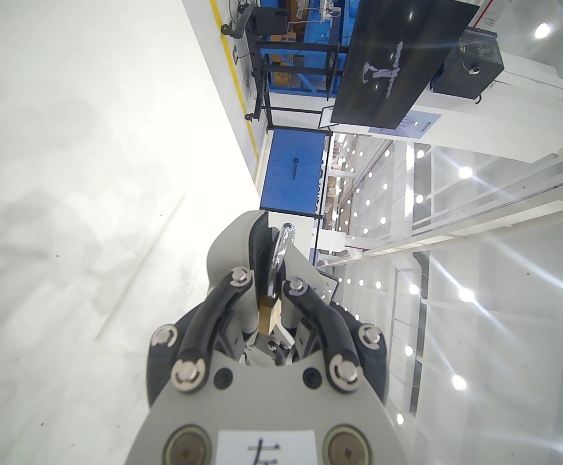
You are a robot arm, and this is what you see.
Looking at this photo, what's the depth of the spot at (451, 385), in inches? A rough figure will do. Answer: 148
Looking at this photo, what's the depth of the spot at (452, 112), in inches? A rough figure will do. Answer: 102
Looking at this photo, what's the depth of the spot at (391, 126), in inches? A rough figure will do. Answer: 98
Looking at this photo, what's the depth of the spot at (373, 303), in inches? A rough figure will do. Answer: 238
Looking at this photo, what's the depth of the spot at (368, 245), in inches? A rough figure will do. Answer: 239
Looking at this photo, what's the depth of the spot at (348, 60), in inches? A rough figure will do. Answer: 71
